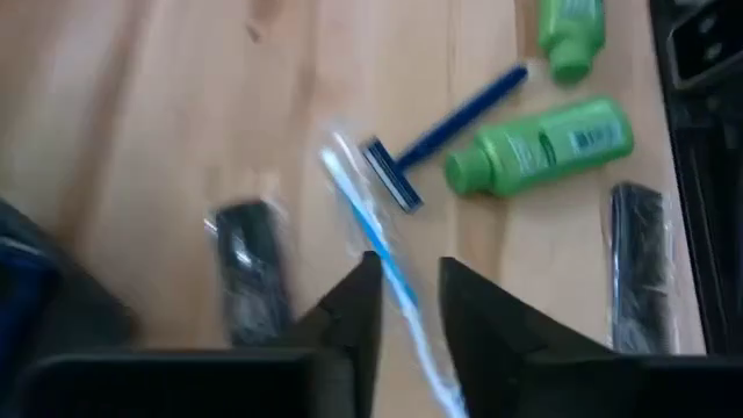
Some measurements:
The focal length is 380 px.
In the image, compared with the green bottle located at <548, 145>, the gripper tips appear lower.
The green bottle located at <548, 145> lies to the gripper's right.
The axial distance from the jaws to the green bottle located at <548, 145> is 9.3 centimetres.
